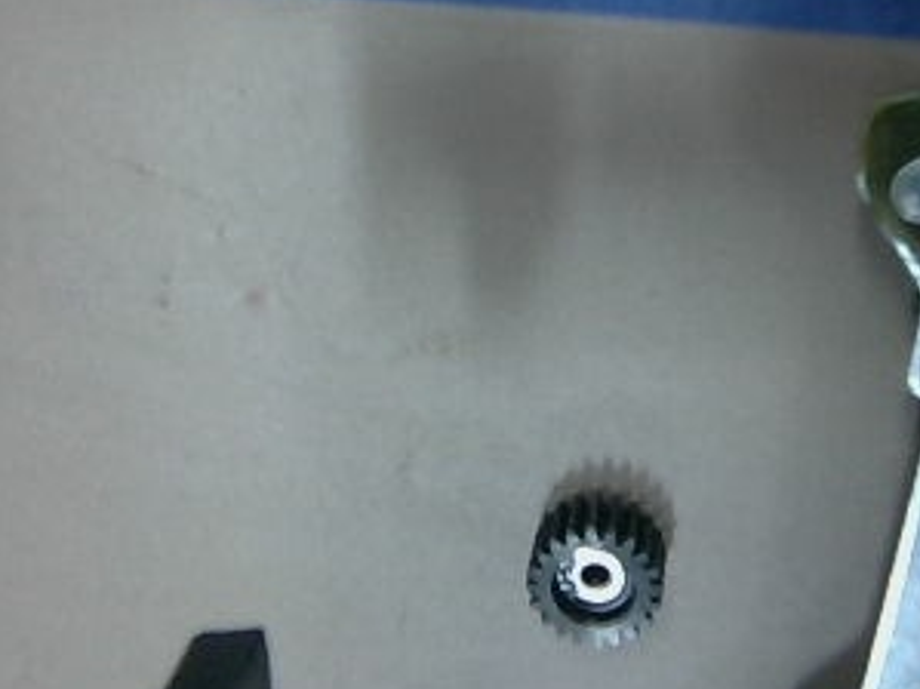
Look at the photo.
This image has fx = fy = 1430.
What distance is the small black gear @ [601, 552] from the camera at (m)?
0.223 m
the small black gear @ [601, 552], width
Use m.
0.021 m
